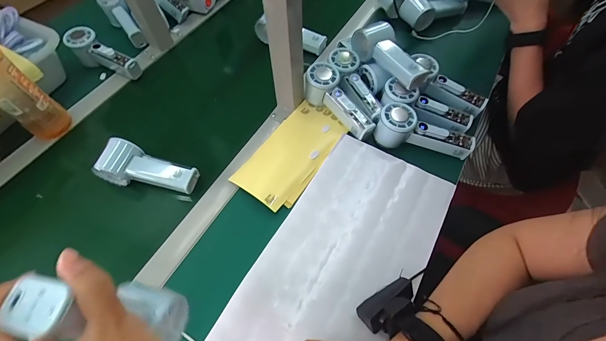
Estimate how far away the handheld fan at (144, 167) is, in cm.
46.3
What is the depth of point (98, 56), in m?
0.568
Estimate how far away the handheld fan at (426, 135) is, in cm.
47.7
